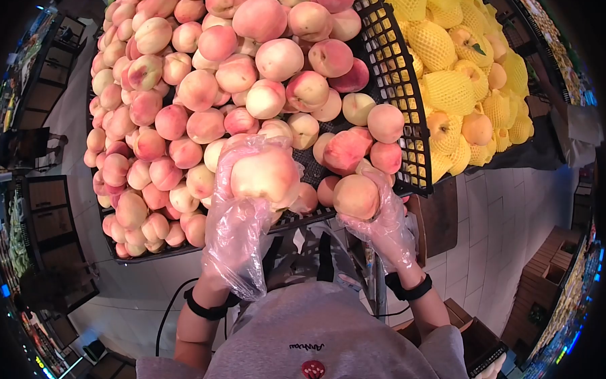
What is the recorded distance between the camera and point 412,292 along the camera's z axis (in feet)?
0.972

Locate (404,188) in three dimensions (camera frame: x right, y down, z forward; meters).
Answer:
(0.215, -0.003, 0.401)

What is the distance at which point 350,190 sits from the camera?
28.8 cm

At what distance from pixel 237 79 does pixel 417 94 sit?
0.288 metres

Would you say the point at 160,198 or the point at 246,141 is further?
the point at 160,198

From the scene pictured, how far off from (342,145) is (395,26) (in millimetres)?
233

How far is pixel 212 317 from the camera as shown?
241 millimetres

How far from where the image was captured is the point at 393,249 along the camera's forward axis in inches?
11.37

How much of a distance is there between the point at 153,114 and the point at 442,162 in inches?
22.10

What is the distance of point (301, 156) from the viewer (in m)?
0.459

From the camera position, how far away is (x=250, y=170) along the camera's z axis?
181 mm

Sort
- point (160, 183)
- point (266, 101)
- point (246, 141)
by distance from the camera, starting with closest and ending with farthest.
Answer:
point (246, 141), point (266, 101), point (160, 183)

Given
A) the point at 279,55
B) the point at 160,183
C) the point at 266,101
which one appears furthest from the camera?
the point at 160,183

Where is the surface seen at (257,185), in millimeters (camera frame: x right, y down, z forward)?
(-40, -3, 181)

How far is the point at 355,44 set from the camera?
33.6cm

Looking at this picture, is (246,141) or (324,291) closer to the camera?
(246,141)

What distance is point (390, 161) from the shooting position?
35.3cm

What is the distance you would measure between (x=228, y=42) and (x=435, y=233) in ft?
4.746

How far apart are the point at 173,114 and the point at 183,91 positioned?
5.3cm

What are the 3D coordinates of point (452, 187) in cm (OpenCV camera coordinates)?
(103.2, -1.9, 115.7)

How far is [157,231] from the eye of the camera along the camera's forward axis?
1.201 ft

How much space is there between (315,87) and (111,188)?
48.0 centimetres

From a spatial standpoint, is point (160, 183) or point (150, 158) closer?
point (150, 158)
